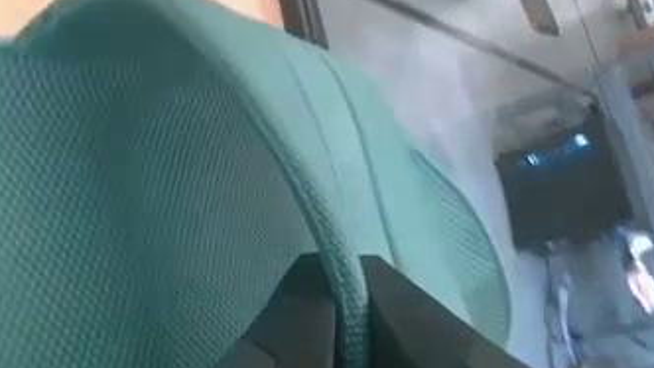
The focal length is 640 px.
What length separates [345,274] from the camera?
3.49 inches

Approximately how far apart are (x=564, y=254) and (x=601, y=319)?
35.7 cm

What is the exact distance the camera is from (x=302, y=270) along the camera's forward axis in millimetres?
101

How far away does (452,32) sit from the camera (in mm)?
3272

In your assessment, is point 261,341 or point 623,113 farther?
point 623,113

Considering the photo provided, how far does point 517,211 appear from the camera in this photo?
10.293 feet

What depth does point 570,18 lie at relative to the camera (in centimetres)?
423.8

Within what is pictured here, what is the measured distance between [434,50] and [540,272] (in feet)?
3.867

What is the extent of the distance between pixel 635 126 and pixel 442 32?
98.3cm

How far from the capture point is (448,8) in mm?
3313

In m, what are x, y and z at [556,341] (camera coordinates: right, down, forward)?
(1.050, 0.728, 3.079)

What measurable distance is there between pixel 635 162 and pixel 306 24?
2859mm

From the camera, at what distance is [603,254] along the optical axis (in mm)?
3346

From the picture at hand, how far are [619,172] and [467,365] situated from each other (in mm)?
3153

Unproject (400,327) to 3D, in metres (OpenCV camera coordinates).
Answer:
(0.009, 0.018, 0.081)

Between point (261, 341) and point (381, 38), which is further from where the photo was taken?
point (381, 38)

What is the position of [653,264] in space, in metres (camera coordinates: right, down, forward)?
(1.550, 0.387, 3.232)

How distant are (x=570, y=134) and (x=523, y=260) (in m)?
0.625

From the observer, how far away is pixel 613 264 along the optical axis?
3.320 metres

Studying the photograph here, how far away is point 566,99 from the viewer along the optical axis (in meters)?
3.352

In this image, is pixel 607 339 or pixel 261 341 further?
pixel 607 339
